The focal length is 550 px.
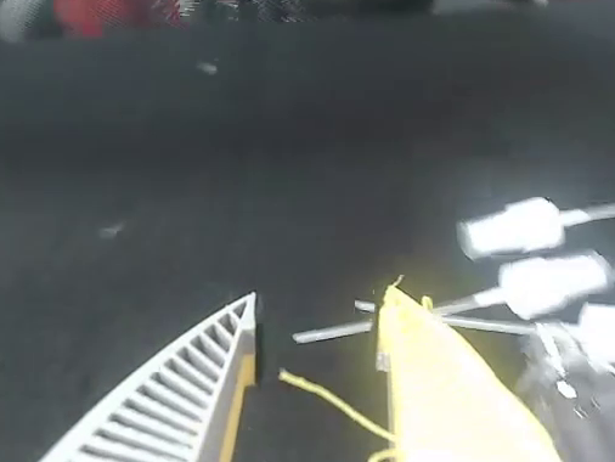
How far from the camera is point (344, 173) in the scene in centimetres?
33.2

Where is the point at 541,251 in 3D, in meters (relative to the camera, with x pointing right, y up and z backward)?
(0.116, -0.010, -0.270)

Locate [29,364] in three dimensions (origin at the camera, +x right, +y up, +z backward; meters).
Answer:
(-0.139, -0.067, -0.282)

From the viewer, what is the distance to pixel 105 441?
0.084m

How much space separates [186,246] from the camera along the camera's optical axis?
316 mm

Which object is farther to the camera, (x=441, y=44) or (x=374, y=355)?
(x=441, y=44)

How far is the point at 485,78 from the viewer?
0.368 meters

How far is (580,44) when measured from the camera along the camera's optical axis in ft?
1.234

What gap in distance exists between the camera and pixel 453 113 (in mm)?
350

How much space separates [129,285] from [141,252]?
0.023 metres

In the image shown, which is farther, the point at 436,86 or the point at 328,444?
the point at 436,86

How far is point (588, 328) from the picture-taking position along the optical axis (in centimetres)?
23.8

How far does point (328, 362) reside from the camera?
253 millimetres

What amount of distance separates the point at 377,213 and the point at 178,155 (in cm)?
14.7

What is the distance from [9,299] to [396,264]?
0.704 feet

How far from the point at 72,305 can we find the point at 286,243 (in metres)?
0.119

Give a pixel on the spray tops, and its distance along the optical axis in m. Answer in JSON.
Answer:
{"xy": [512, 226], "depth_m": 0.283}
